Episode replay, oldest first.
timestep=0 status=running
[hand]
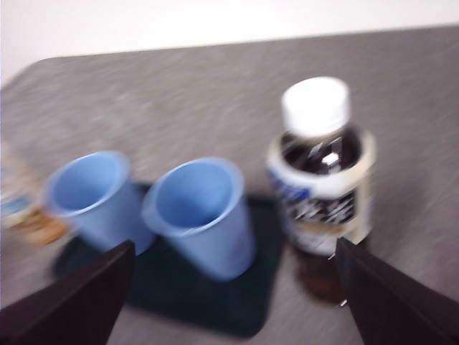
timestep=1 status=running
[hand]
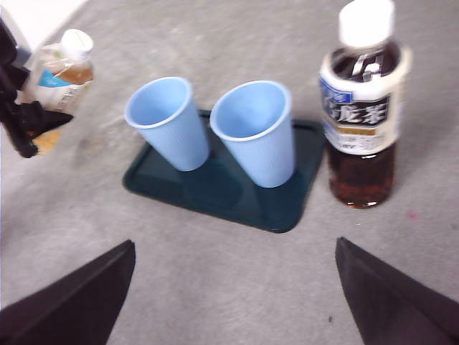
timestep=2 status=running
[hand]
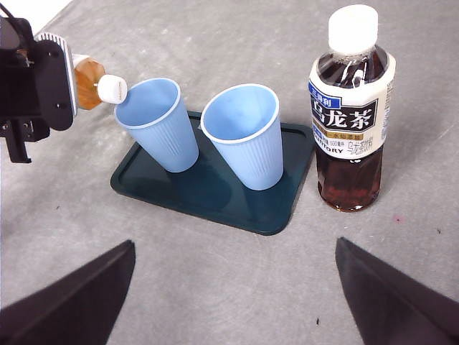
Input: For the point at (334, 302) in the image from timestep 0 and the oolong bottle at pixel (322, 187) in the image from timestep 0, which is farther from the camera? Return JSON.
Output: {"result": "point at (334, 302) in the image from timestep 0"}
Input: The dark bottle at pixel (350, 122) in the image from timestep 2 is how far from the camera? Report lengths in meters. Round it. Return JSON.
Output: {"result_m": 0.24}
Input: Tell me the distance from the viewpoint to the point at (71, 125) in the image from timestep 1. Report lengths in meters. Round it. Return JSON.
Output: {"result_m": 0.60}
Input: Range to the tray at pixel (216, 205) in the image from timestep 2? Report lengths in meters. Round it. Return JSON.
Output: {"result_m": 0.40}
